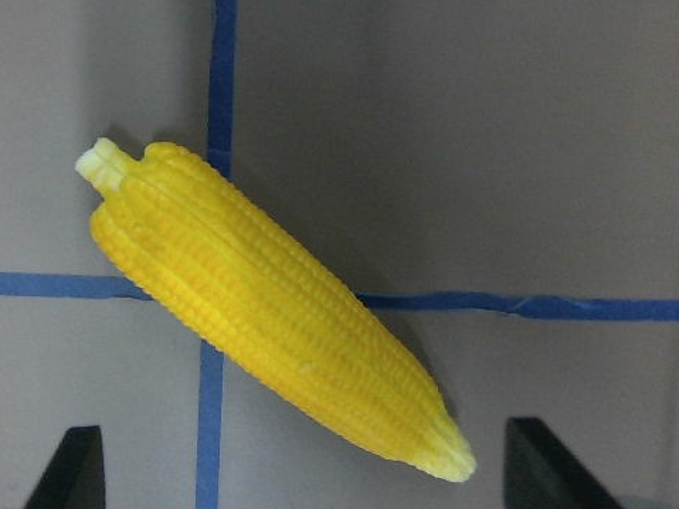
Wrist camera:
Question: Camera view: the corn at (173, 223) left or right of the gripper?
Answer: Left.

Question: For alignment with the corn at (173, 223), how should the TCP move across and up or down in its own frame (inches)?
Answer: Left by 1.5 in, up by 1.6 in.

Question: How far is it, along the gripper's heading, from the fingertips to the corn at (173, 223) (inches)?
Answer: 3.1 in.

